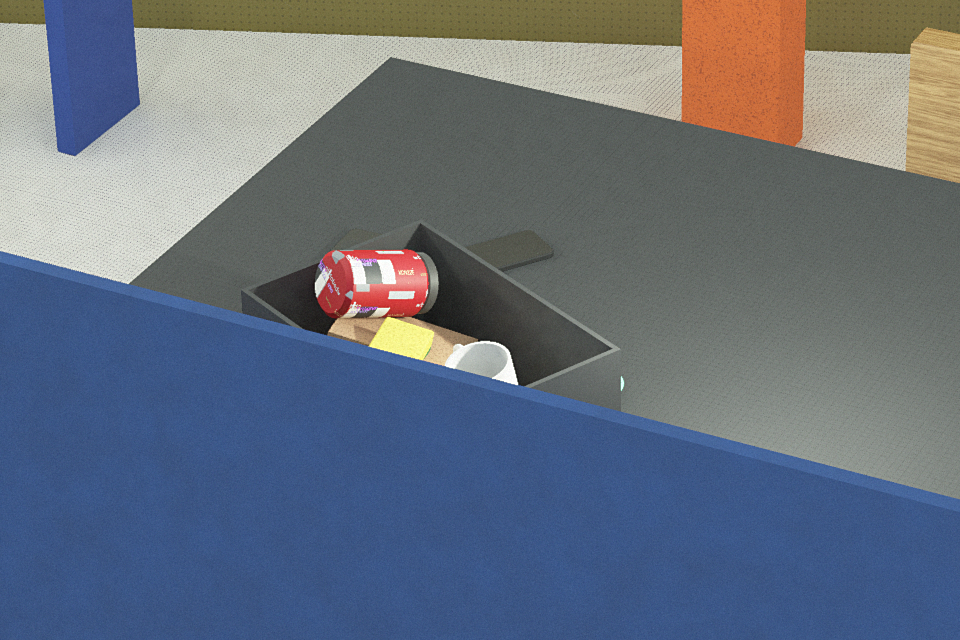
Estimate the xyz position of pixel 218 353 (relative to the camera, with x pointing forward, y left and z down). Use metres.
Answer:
(3.818, 0.272, 0.035)

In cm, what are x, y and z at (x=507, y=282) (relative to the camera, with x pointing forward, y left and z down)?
(427.3, -3.2, -4.4)

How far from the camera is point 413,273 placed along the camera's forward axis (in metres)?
4.281

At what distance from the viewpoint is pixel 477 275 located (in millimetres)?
4322

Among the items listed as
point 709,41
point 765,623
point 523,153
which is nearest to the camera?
point 765,623

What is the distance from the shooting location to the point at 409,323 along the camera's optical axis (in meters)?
4.313

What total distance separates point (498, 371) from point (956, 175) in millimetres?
2094

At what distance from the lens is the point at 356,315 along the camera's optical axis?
167.80 inches

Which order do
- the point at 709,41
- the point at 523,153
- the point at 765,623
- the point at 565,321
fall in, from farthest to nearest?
the point at 709,41 → the point at 523,153 → the point at 565,321 → the point at 765,623

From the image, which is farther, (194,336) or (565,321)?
(565,321)

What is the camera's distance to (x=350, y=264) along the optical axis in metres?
4.237

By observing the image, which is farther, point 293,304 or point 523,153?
point 523,153

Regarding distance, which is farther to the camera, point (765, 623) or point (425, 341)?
point (425, 341)

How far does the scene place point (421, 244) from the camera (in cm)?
440.4

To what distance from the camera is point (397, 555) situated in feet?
12.583

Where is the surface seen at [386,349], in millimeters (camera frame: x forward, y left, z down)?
(4189, 107, 34)

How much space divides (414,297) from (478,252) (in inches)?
14.78

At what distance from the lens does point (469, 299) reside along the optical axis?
435.5 cm

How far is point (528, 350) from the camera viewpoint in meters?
4.285

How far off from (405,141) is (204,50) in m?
2.030

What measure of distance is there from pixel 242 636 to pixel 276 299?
1.549 ft

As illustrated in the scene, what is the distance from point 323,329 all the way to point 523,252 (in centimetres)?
38.3

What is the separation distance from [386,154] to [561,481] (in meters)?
1.286
